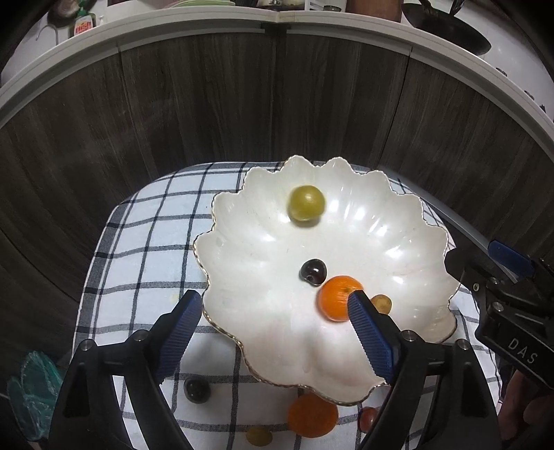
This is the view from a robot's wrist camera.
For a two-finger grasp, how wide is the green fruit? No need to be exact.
The green fruit: about 5 cm.
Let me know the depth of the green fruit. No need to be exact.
24 cm or so.
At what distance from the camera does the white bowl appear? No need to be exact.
Its depth is about 24 cm.
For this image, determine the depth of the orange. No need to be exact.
I'd estimate 12 cm.
